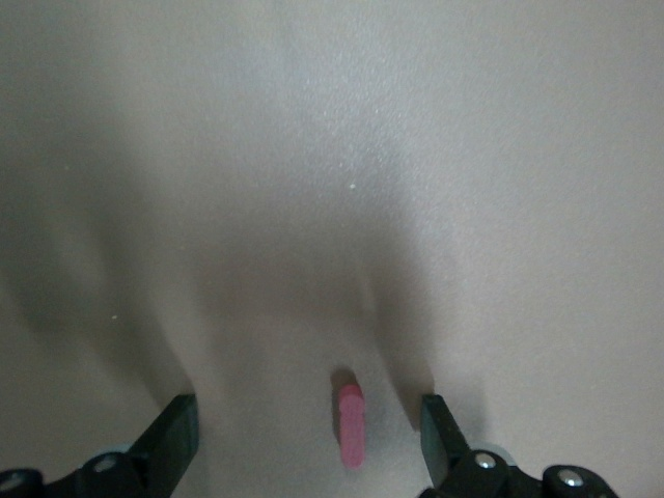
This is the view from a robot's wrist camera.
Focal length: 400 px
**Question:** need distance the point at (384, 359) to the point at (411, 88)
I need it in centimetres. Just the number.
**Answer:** 9.4

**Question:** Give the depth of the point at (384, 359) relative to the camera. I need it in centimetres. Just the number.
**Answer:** 14.5

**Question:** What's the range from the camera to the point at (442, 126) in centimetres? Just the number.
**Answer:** 13.5

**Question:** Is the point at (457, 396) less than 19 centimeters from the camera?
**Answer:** Yes.

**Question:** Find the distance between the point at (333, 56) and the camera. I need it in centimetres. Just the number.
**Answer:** 13.1

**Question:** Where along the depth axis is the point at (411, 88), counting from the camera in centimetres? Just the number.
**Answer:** 13.3

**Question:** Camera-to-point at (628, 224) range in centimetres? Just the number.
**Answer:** 14.0

